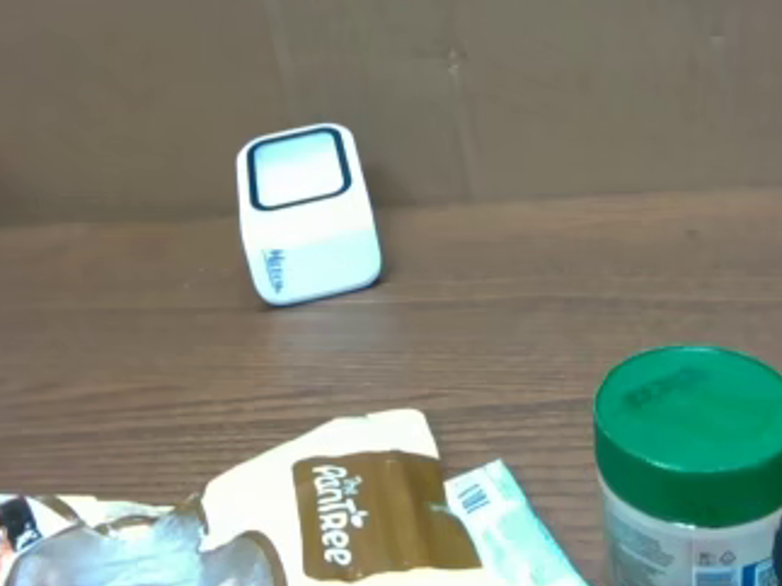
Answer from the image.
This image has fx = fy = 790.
**Question:** Is the gripper more to the left than the barcode at pixel column 713, row 579 is? Reply YES or NO.
**Answer:** YES

**Question:** From the camera, how far is the barcode at pixel column 713, row 579?
**Answer:** ~244 mm

**Question:** how far forward along the gripper's pointing direction is the green-lidded jar at pixel column 696, row 410 relative to the finger tips
**Answer:** ~137 mm

**Question:** Is the target, the green-lidded jar at pixel column 696, row 410, left or right of where the fingers are?
**Answer:** right

**Question:** In the wrist-mounted camera's frame, is an up or a down shift needed to point at the barcode at pixel column 713, row 579?
**Answer:** down

